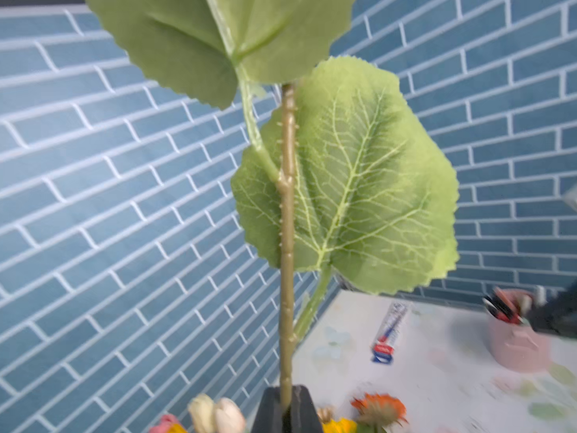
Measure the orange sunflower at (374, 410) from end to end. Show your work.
True size: about 8.5 cm
Endpoints: (357, 410), (405, 411)
Apparent size = sqrt((405 - 357)^2 + (411 - 410)^2) = 48 px
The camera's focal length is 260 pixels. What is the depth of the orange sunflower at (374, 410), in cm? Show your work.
Depth = focal length * true size / apparent size = 260 * 8.5 / 48 = 46.0 cm
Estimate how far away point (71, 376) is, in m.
0.44
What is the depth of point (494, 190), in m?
0.56
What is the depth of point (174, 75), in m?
0.08
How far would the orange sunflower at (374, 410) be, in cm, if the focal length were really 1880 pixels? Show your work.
Depth = focal length * true size / apparent size = 1880 * 8.5 / 48 = 332.9 cm
